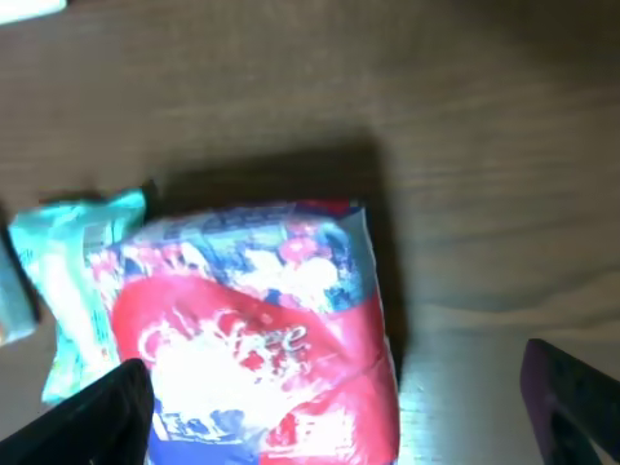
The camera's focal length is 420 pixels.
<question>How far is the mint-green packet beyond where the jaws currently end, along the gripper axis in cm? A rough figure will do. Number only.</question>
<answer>13</answer>
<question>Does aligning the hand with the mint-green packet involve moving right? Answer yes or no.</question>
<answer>No</answer>
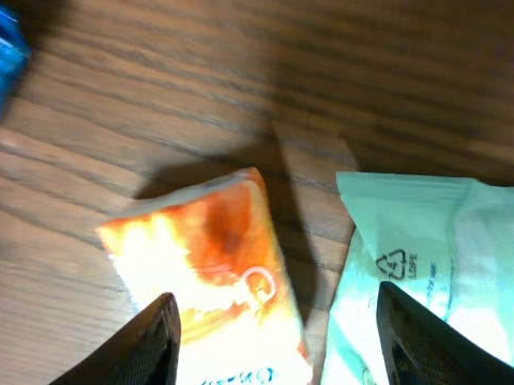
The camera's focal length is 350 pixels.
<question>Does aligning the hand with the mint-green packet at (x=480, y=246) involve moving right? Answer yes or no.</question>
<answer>Yes</answer>
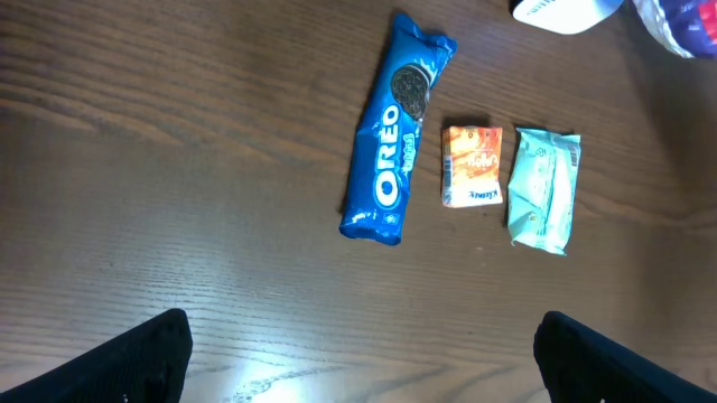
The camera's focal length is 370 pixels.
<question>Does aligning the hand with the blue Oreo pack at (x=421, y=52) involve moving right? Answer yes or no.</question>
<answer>Yes</answer>
